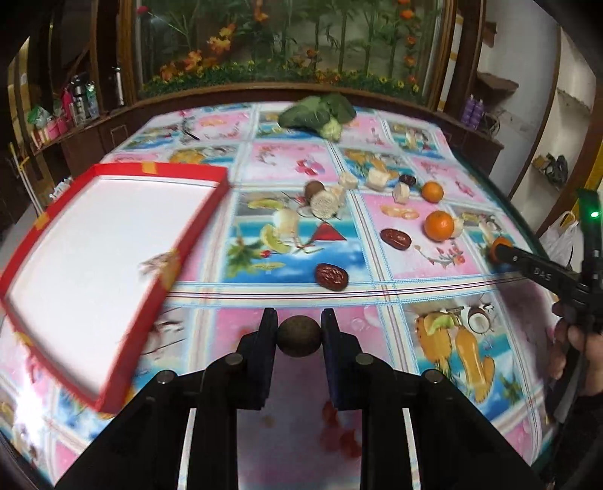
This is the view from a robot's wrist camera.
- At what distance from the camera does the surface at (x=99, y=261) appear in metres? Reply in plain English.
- By my estimate, the surface at (x=99, y=261) is 0.162 meters from the camera.
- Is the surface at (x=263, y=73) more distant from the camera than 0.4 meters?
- yes
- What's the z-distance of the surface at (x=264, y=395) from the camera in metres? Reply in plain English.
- The distance between the camera and the surface at (x=264, y=395) comes out to 0.065 meters.
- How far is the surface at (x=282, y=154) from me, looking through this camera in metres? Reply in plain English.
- The z-distance from the camera to the surface at (x=282, y=154) is 0.321 meters.
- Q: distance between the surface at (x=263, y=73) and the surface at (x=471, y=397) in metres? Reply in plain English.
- The straight-line distance between the surface at (x=263, y=73) and the surface at (x=471, y=397) is 1.365 meters.
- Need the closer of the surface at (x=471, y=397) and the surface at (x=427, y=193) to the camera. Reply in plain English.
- In the comparison between the surface at (x=471, y=397) and the surface at (x=427, y=193), the closer to the camera is the surface at (x=471, y=397).
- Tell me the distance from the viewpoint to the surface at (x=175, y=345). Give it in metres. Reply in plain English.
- The distance between the camera and the surface at (x=175, y=345) comes out to 0.136 meters.
